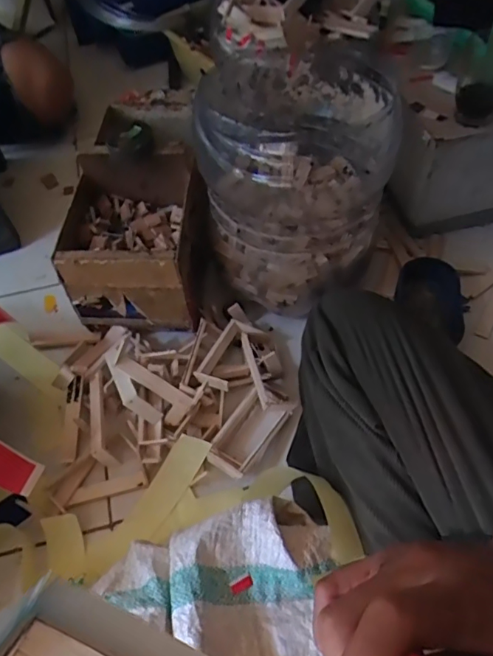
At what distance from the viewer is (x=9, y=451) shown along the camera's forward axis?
524 millimetres

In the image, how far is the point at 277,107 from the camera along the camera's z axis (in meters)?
0.676

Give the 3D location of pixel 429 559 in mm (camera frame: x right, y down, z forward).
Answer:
(81, 103, 220)

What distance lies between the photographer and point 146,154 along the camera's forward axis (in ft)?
2.065

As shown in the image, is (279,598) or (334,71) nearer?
(279,598)

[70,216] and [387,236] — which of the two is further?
[387,236]

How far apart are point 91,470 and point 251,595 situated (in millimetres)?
256

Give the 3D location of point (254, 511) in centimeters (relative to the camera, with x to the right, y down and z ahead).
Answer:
(0.8, 19.1, 51.6)

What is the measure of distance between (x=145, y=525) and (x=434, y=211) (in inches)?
24.42

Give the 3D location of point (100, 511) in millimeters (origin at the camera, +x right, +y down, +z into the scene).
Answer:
(-175, 221, 598)

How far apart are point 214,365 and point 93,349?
19.1 centimetres

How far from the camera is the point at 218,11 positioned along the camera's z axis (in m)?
0.657

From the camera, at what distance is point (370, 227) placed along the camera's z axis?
666 mm

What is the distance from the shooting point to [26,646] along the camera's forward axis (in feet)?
0.396

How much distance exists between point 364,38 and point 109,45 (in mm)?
629

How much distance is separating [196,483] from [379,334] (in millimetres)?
282

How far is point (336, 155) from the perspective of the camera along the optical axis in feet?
2.388

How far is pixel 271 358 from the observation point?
2.134ft

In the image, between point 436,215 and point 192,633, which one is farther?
point 436,215

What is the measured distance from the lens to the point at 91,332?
2.379ft

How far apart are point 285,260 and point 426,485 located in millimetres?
307

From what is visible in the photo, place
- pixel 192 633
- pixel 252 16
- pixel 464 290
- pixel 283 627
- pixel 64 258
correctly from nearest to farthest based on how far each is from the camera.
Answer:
pixel 192 633
pixel 283 627
pixel 64 258
pixel 252 16
pixel 464 290

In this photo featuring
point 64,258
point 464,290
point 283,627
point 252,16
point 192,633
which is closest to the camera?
point 192,633
